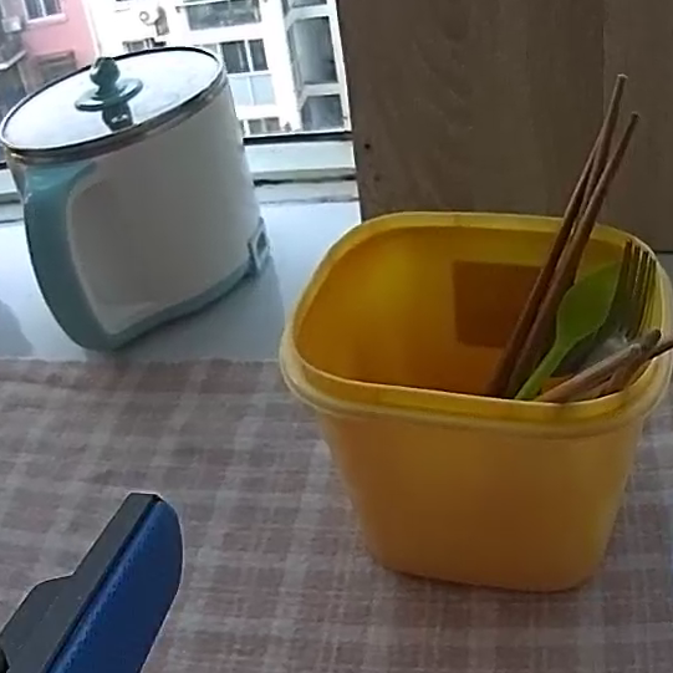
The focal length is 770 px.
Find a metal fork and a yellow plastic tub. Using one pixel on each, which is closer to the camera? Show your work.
Metal fork: pixel (632, 280), depth ≈ 31.2 cm
Yellow plastic tub: pixel (477, 417), depth ≈ 24.8 cm
Depths: 24.8 < 31.2
Closer: yellow plastic tub
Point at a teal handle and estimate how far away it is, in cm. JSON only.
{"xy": [57, 248], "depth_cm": 41.6}
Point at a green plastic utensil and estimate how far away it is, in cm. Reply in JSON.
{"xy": [582, 317], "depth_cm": 32.8}
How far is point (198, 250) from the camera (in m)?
0.499
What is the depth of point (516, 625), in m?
0.326
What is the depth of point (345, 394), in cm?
26.0
